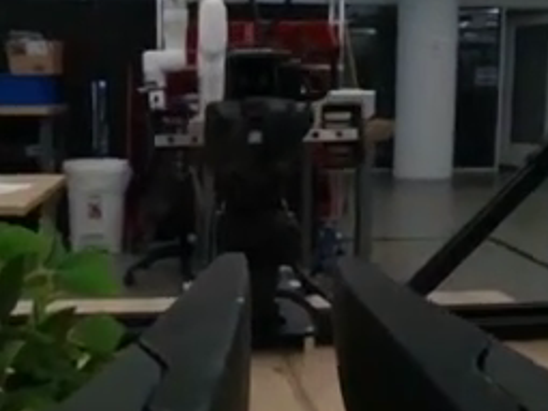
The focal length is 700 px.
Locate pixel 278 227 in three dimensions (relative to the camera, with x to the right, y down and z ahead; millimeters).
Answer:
(3, 21, 722)

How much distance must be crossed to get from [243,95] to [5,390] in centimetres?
35.9

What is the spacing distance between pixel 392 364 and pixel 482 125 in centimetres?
538.4

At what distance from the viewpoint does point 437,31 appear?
16.914 ft

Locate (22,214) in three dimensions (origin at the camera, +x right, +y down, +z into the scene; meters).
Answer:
(-0.741, 0.025, 2.006)

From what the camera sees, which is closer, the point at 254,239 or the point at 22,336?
the point at 22,336

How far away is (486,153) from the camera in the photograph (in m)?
5.227

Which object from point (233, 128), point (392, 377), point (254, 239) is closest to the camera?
point (392, 377)

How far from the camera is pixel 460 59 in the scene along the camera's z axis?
5.164 meters

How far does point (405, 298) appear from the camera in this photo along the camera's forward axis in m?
0.090

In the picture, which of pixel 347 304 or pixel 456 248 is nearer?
pixel 347 304

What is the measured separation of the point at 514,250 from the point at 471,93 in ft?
5.281

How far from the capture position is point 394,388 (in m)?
0.079

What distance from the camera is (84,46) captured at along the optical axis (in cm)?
437.1

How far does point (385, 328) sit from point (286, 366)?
641mm

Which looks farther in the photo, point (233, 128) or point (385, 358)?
point (233, 128)

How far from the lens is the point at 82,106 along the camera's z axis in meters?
4.337

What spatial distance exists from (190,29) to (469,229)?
1792 mm

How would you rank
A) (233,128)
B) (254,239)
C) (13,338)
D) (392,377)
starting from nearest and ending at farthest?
(392,377) → (13,338) → (233,128) → (254,239)

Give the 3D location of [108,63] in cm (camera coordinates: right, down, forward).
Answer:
(-106.9, -91.6, 439.5)

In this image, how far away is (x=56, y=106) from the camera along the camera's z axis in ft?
12.530

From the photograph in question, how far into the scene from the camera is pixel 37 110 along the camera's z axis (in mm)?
3692

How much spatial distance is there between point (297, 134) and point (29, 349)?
1.016ft
